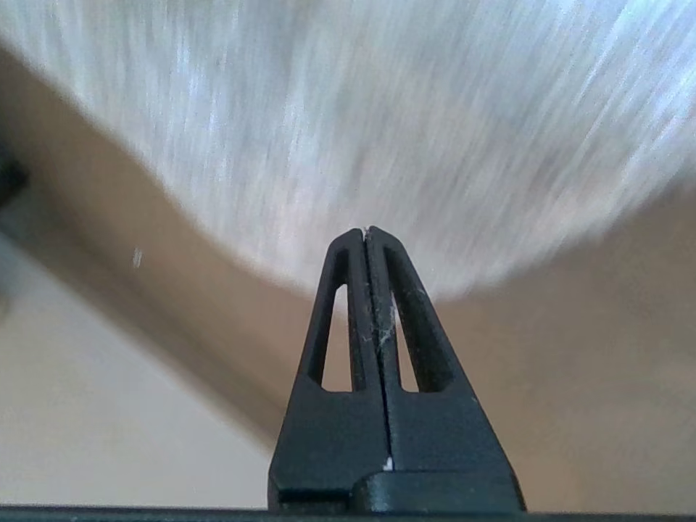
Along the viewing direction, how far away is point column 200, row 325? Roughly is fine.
approx. 0.70 meters

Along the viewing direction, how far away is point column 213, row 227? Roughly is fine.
approx. 0.40 meters

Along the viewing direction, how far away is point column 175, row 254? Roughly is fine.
approx. 0.52 meters

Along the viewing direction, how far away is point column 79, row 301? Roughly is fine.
approx. 0.70 meters

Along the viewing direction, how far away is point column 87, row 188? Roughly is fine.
approx. 0.54 meters

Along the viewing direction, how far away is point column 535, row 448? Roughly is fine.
approx. 0.38 meters

